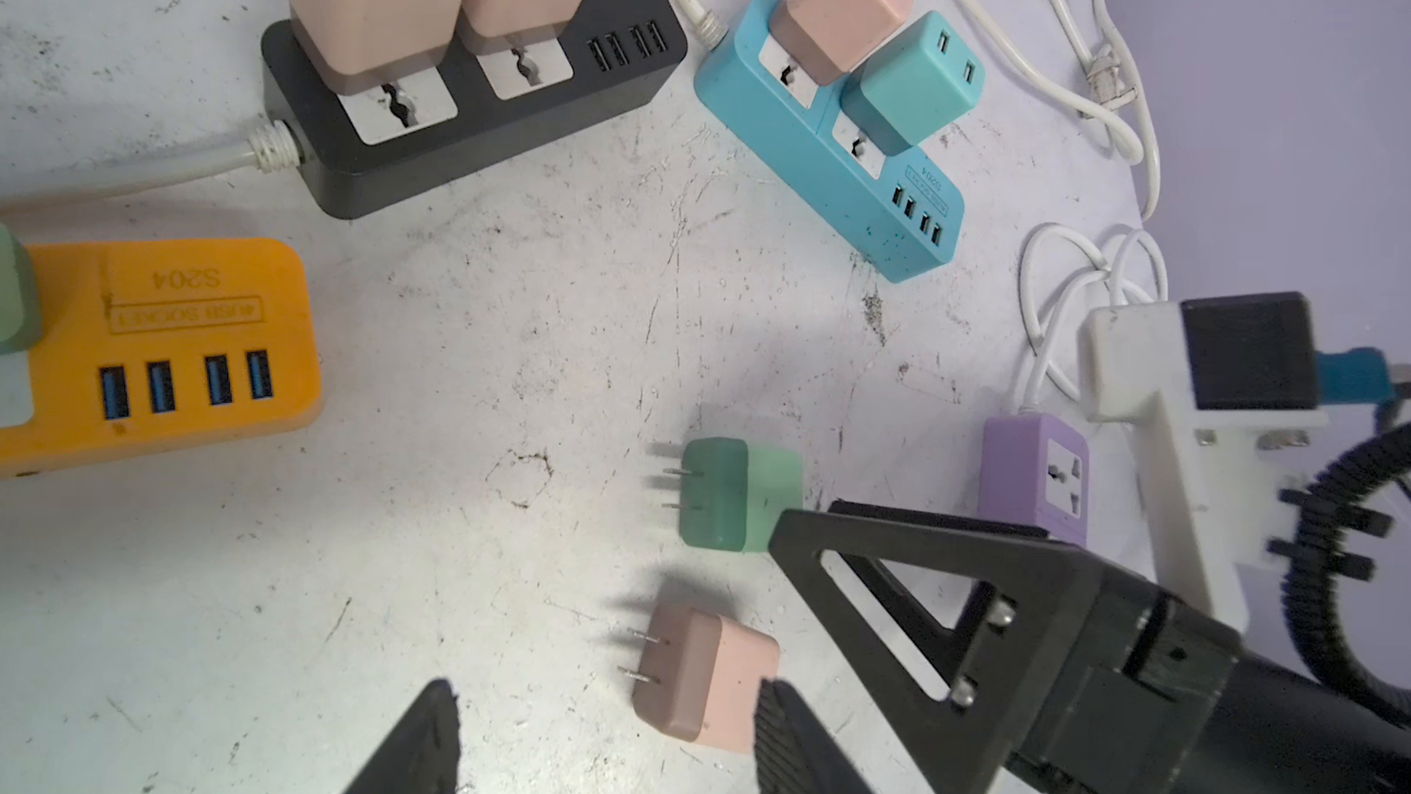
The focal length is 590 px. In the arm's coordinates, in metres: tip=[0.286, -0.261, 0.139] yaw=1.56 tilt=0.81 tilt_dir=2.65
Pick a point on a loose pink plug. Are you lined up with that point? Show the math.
Loose pink plug: at (707, 686)
Where the gripper would land if it went straight down: (453, 621)
Offset right in the picture: about 0.085 m
Offset up in the picture: about -0.023 m
Picture right, in the arm's axes = (cos(yaw), sin(yaw)) = (cos(1.56), sin(1.56)) = (0.011, 1.000)
Picture up, in the arm's axes = (-sin(yaw), cos(yaw)) = (-1.000, 0.011)
Move = offset right * picture right + offset up * picture up = 0.085 * (0.011, 1.000) + (-0.023) * (-1.000, 0.011) = (0.024, 0.085) m
Goal = tip + move = (0.286, -0.261) + (0.024, 0.085) = (0.310, -0.176) m
Length of the move = sqrt(0.024^2 + 0.085^2) = 0.088 m
Lined up (within 0.02 m)? 0.088 >= 0.02, so no
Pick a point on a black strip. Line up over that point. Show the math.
Black strip: at (484, 114)
Where the gripper would land if it went straight down: (453, 621)
Offset right in the picture: about -0.007 m, after correcting for the viewing angle (in raw pixels, the point is right of the landing spot)
Offset up in the picture: about 0.159 m
Picture right, in the arm's axes = (cos(yaw), sin(yaw)) = (cos(1.56), sin(1.56)) = (0.011, 1.000)
Picture up, in the arm's axes = (-sin(yaw), cos(yaw)) = (-1.000, 0.011)
Move = offset right * picture right + offset up * picture up = -0.007 * (0.011, 1.000) + 0.159 * (-1.000, 0.011) = (-0.159, -0.005) m
Goal = tip + move = (0.286, -0.261) + (-0.159, -0.005) = (0.127, -0.266) m
Length of the move = sqrt((-0.159)^2 + (-0.005)^2) = 0.159 m
Lined up before moving (within 0.02 m)? 0.159 >= 0.02, so no
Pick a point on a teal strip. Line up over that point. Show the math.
Teal strip: at (806, 131)
Where the gripper would land if it went straight down: (453, 621)
Offset right in the picture: about 0.146 m
Offset up in the picture: about 0.201 m
Picture right, in the arm's axes = (cos(yaw), sin(yaw)) = (cos(1.56), sin(1.56)) = (0.011, 1.000)
Picture up, in the arm's axes = (-sin(yaw), cos(yaw)) = (-1.000, 0.011)
Move = offset right * picture right + offset up * picture up = 0.146 * (0.011, 1.000) + 0.201 * (-1.000, 0.011) = (-0.199, 0.148) m
Goal = tip + move = (0.286, -0.261) + (-0.199, 0.148) = (0.087, -0.113) m
Length of the move = sqrt((-0.199)^2 + 0.148^2) = 0.248 m
Lined up before moving (within 0.02 m)? 0.248 >= 0.02, so no
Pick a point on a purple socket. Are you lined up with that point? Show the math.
Purple socket: at (1036, 474)
Where the gripper would land if it went straight down: (453, 621)
Offset right in the picture: about 0.300 m
Offset up in the picture: about 0.055 m
Picture right, in the arm's axes = (cos(yaw), sin(yaw)) = (cos(1.56), sin(1.56)) = (0.011, 1.000)
Picture up, in the arm's axes = (-sin(yaw), cos(yaw)) = (-1.000, 0.011)
Move = offset right * picture right + offset up * picture up = 0.300 * (0.011, 1.000) + 0.055 * (-1.000, 0.011) = (-0.052, 0.301) m
Goal = tip + move = (0.286, -0.261) + (-0.052, 0.301) = (0.234, 0.040) m
Length of the move = sqrt((-0.052)^2 + 0.301^2) = 0.305 m
Lined up (within 0.02 m)? 0.305 >= 0.02, so no
